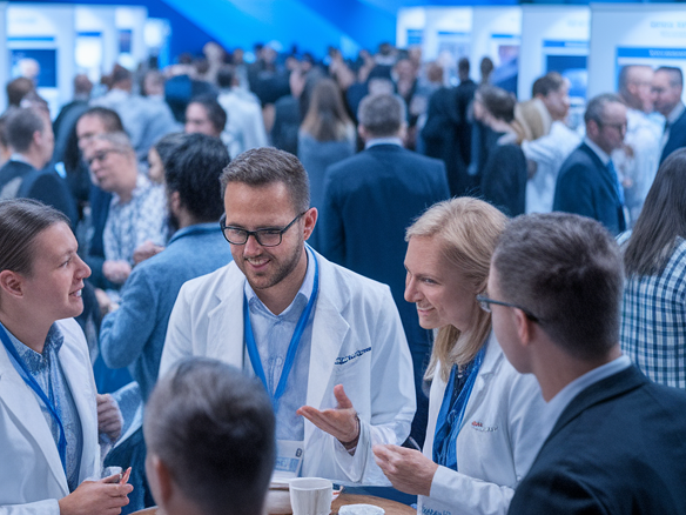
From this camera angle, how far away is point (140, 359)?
3367 mm

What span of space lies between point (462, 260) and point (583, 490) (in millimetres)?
965

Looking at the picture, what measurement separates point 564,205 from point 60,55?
6.03 metres

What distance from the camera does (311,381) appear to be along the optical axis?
265cm

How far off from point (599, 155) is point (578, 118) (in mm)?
2888

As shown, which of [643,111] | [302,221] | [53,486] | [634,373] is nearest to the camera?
[634,373]

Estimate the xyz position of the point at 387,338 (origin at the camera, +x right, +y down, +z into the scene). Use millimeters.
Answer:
(106, 197, 2772)

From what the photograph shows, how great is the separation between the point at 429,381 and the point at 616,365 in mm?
1249

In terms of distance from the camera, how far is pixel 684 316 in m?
3.66

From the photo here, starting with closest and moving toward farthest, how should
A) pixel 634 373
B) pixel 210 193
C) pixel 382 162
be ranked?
pixel 634 373 < pixel 210 193 < pixel 382 162

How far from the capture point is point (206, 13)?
76.2 feet

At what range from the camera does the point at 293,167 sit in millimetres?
2633

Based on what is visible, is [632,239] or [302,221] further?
[632,239]

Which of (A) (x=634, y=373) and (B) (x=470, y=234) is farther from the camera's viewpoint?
(B) (x=470, y=234)

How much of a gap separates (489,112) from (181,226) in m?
4.24

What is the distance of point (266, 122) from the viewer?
35.5ft

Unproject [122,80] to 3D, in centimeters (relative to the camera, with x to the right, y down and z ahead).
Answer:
(-179, -144, 905)

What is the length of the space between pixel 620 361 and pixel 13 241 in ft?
4.07

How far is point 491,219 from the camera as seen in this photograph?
2.41m

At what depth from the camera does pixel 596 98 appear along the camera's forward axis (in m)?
5.72

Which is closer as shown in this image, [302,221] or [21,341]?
[21,341]

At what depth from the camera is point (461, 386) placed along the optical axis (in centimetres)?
237

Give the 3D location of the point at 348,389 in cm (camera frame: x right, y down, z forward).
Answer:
(1, 32, 271)
